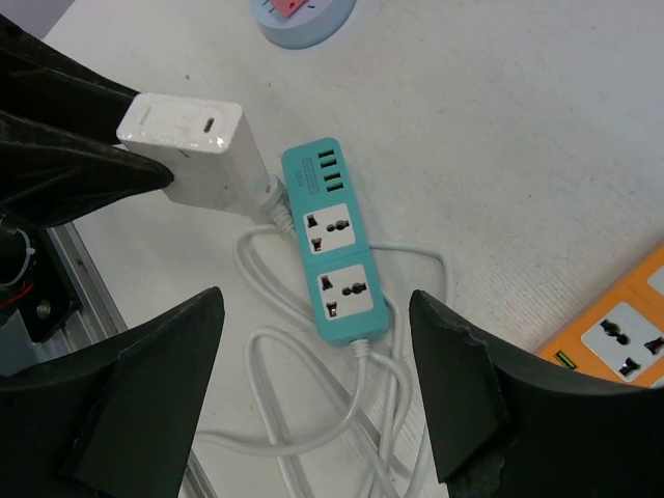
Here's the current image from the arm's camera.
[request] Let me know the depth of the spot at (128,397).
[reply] 0.083m, roughly.
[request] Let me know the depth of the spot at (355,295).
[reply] 0.280m, roughly.
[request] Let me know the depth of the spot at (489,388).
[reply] 0.078m, roughly.
